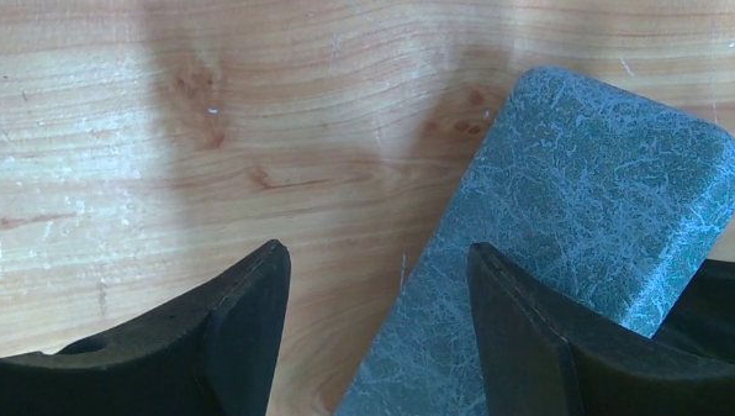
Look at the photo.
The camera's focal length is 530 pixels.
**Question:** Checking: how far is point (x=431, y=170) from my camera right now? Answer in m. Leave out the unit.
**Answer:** 0.189

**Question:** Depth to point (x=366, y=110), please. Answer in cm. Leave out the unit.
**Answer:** 17.5

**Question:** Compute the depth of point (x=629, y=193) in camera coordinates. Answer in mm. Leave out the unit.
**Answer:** 128

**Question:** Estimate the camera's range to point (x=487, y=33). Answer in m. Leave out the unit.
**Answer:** 0.175

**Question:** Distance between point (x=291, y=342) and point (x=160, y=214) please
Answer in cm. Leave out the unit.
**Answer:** 6.8

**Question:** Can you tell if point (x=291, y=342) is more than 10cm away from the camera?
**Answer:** yes

